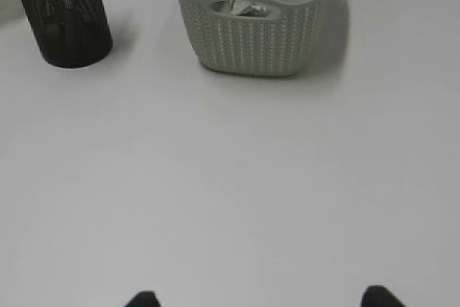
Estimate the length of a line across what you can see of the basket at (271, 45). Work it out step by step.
Actual size: about 12.7 cm
Edge pixels: (188, 33), (316, 33)
Apparent size = 316 - 188 = 128 px
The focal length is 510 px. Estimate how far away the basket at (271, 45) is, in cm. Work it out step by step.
Distance = focal length * actual size / apparent size = 510 * 12.7 / 128 = 50.6 cm
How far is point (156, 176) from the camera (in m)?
0.45
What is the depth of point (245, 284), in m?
0.38
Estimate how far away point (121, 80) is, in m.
0.53
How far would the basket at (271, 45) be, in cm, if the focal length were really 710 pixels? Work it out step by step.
Distance = focal length * actual size / apparent size = 710 * 12.7 / 128 = 70.4 cm
